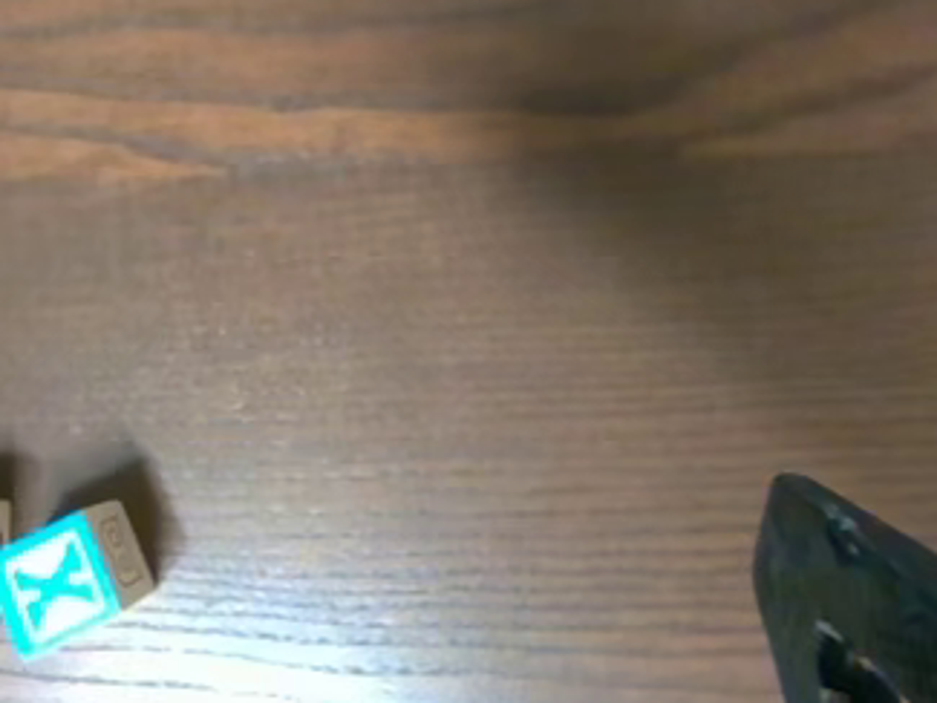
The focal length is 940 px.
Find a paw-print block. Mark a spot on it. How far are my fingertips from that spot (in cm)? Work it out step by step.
Where the fingertips would meet: at (335, 561), depth ≈ 9.5 cm
Paw-print block: at (73, 577), depth ≈ 24.6 cm
Forward = object depth - fingertip depth = 24.6 - 9.5 = 15.1 cm
Right of the fingertips ≈ -6.9 cm
Down from the fingertips ≈ 6.0 cm
Straight-line distance = √(forward² + right² + down²) = √(15.1² + (-6.9)² + 6.0²) = 17.7 cm
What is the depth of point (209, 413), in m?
0.28
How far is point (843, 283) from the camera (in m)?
0.27
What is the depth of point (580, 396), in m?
0.27
